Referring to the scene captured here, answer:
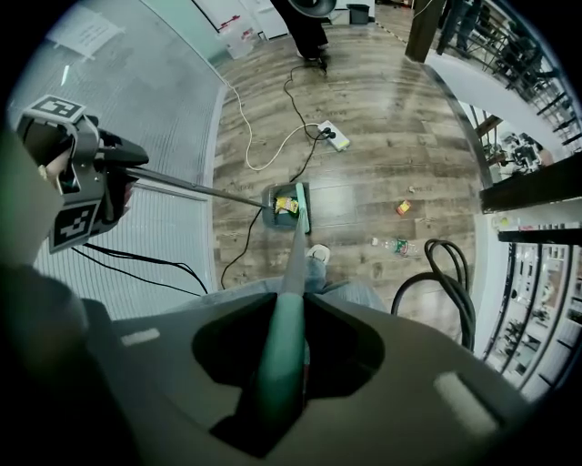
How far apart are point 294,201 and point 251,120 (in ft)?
2.544

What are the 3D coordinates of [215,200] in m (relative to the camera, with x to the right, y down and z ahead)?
(-0.575, -0.209, 0.956)

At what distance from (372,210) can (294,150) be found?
57.7cm

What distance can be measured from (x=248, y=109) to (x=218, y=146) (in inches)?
15.83

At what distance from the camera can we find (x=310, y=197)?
0.755 m

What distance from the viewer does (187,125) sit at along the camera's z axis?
0.724 metres

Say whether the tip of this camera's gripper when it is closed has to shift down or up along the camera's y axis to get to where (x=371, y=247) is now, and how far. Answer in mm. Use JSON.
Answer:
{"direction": "down", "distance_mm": 45}

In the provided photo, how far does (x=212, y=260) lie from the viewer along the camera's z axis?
36.54 inches

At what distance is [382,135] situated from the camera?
2.098 feet

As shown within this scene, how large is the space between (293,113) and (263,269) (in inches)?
42.32

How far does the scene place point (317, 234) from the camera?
739 mm

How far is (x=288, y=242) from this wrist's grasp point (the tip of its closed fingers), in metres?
0.678

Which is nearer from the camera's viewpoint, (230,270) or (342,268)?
(342,268)

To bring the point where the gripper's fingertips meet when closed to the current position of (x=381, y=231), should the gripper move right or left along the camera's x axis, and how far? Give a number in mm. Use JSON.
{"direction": "right", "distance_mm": 477}

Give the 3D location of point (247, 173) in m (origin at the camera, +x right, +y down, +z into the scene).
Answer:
(-0.294, -0.373, 0.877)

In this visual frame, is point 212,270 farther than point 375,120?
Yes

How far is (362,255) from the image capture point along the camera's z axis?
0.670 m

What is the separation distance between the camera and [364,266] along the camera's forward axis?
0.664 meters

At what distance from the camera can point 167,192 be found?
25.23 inches

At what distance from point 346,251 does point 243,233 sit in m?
0.639

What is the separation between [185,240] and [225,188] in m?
0.453

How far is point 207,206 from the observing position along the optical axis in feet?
3.054

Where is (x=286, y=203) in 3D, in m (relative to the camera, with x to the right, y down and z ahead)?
(-0.024, -0.141, 0.768)

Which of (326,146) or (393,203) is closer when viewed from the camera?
(393,203)

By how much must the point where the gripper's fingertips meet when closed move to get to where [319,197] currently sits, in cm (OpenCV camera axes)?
(16.3, -22.6, 63.5)
